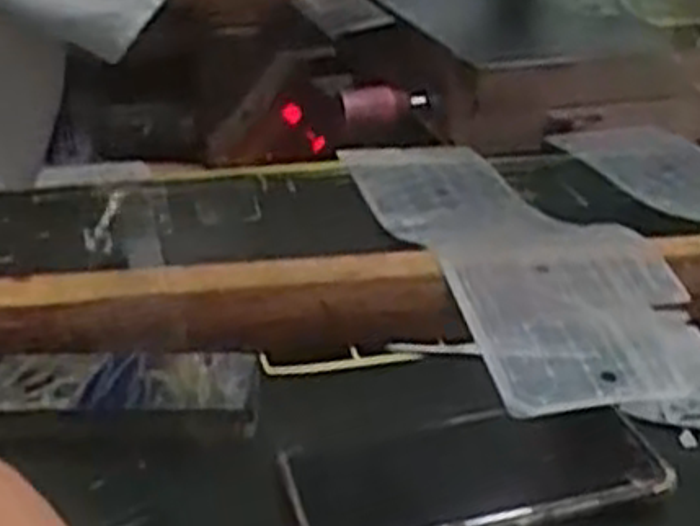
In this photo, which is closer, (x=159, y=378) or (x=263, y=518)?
(x=263, y=518)

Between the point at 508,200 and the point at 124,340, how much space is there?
338 millimetres

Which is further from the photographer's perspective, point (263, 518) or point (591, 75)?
point (591, 75)

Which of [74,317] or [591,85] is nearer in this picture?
[74,317]

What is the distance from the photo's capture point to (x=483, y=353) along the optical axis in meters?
0.593

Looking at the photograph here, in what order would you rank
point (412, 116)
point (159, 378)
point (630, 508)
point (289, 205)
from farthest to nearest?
point (412, 116) > point (289, 205) > point (159, 378) > point (630, 508)

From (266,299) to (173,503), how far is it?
137mm

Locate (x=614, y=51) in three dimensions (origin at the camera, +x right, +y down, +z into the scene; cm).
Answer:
(26.1, -20.8, 109.2)

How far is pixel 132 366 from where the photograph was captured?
565 mm

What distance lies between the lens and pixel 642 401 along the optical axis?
1.819ft

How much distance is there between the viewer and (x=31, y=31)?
106.5 centimetres

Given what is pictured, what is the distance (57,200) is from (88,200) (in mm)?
22

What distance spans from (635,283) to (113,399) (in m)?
0.292

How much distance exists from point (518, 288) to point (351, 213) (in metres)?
0.198

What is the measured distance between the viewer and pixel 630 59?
3.505ft

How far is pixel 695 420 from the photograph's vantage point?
557mm

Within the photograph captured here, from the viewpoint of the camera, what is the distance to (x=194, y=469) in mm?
520

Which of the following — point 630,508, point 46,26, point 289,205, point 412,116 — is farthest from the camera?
point 412,116

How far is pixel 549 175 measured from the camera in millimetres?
861

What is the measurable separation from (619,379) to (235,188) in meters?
0.370

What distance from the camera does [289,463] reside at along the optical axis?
520 mm

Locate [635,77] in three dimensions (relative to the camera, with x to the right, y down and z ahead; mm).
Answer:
(277, -179, 1075)

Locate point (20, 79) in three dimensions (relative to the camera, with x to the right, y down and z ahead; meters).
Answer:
(-0.327, -0.182, 1.122)
